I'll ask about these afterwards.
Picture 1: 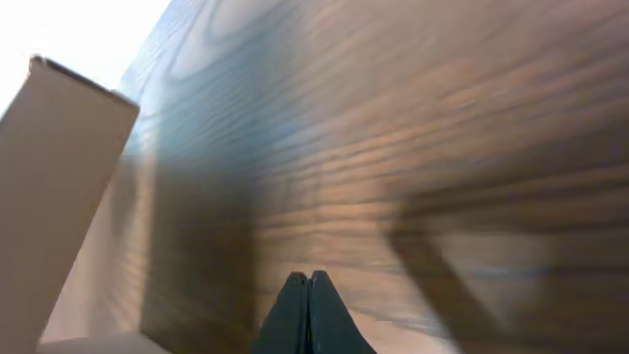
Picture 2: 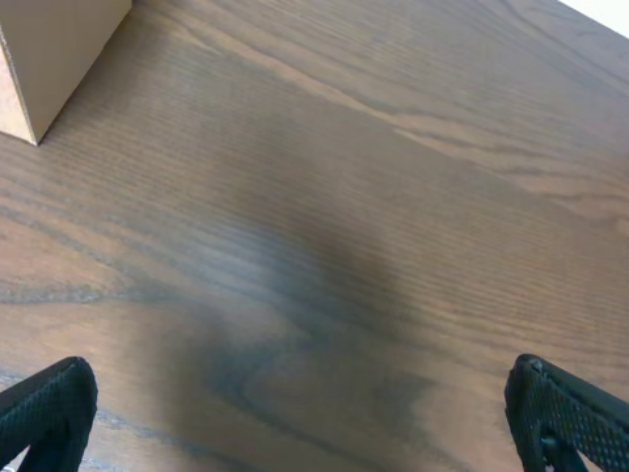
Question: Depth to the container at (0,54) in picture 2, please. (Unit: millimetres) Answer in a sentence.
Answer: Its depth is about 175 mm.

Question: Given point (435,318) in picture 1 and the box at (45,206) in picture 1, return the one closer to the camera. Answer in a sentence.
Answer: Point (435,318) in picture 1 sits closer.

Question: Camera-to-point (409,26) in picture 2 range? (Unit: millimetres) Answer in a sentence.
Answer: The depth is 407 mm.

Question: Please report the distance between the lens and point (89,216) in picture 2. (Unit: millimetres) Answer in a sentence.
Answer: The depth is 223 mm.

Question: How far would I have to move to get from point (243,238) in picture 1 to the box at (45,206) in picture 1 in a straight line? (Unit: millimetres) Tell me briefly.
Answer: About 92 mm, straight-line.

